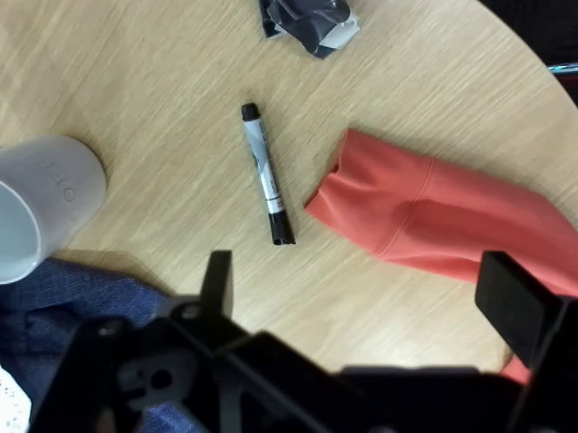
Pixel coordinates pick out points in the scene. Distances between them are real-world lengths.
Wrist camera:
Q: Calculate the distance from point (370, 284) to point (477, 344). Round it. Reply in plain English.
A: Straight line: 0.13 metres.
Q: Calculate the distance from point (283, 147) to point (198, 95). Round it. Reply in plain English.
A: approx 0.09 metres
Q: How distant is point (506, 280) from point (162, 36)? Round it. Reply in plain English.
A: It comes to 0.33 metres.
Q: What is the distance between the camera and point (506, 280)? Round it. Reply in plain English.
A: I'd estimate 0.14 metres.
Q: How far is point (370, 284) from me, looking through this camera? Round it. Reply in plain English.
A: Roughly 0.45 metres.
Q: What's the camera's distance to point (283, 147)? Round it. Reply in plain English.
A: It's 0.40 metres away.
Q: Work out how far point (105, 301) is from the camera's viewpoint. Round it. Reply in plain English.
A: Looks like 0.46 metres.
